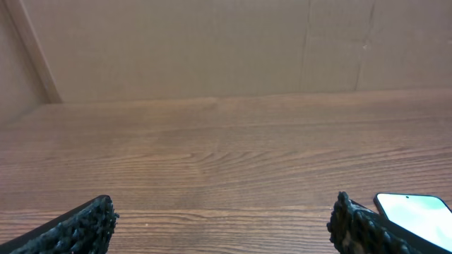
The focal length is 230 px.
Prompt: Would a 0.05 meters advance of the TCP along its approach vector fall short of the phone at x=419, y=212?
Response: Yes

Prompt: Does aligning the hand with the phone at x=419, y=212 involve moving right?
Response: Yes

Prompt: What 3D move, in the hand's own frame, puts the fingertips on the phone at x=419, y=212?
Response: Right by 0.227 meters, then down by 0.134 meters, then forward by 0.125 meters

